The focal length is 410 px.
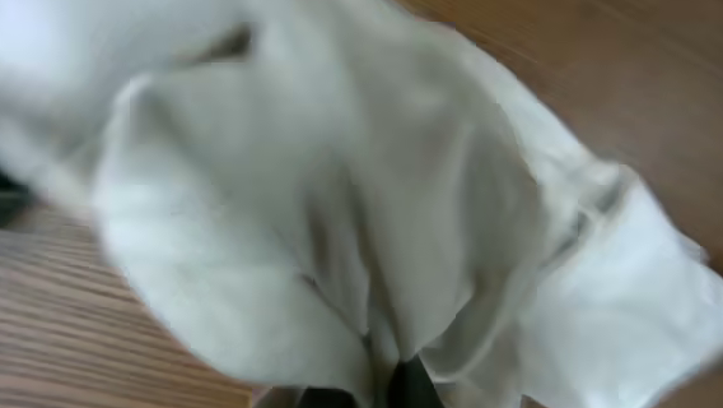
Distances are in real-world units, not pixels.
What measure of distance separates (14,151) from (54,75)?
0.125 ft

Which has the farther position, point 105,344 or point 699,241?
point 699,241

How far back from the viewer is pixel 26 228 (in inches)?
7.79

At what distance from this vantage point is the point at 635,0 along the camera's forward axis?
0.225 metres

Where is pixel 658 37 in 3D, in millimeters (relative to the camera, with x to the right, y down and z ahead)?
(174, -97, 235)

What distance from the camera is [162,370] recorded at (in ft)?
0.781

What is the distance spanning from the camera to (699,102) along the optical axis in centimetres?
25.7

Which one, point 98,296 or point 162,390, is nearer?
point 98,296

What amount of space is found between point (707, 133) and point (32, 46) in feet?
1.248

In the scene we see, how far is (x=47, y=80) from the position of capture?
0.184 metres

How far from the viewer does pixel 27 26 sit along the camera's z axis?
0.176 metres

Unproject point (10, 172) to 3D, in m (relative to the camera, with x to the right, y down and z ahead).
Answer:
(-0.157, -0.014, 0.189)

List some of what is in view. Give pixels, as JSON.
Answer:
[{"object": "cloth", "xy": [348, 199]}]

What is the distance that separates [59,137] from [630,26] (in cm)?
30.1

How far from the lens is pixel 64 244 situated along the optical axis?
0.669ft

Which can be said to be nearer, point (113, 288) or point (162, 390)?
point (113, 288)

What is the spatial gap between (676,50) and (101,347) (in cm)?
37.2

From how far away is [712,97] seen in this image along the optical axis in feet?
0.845
